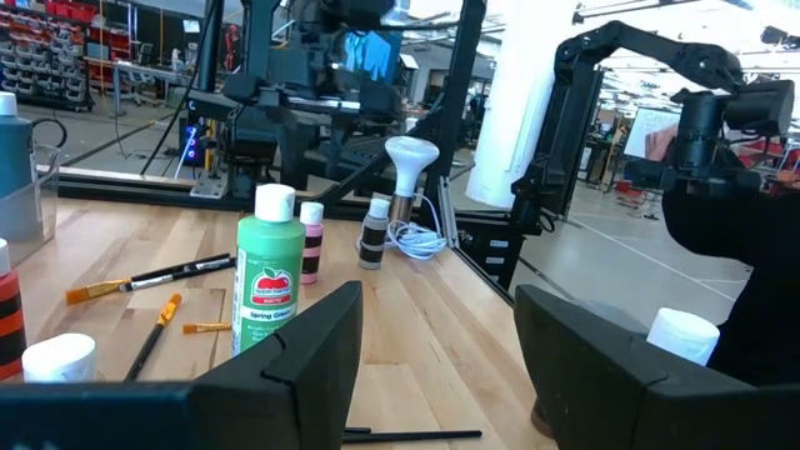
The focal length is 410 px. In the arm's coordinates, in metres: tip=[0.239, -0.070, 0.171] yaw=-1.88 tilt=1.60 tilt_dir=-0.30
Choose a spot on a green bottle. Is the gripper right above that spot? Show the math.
Green bottle: pixel (268, 281)
Where the gripper would land: below the image
Gap right in the image ≈ -0.095 m
Gap up in the image ≈ 0.171 m
Image right, in the arm's axes = (cos(yaw), sin(yaw)) = (cos(-1.88), sin(-1.88)) = (-0.304, -0.953)
Image up, in the arm's axes = (-sin(yaw), cos(yaw)) = (0.953, -0.304)
Move = gap right × image right + gap up × image up = -0.095 × (-0.304, -0.953) + 0.171 × (0.953, -0.304) = (0.192, 0.039) m
Target = tip + move = (0.239, -0.070) + (0.192, 0.039) = (0.431, -0.031) m
Length of the move = √(0.192² + 0.039²) = 0.196 m
Lined up (within 0.02 m)? 0.196 ≥ 0.02, so no
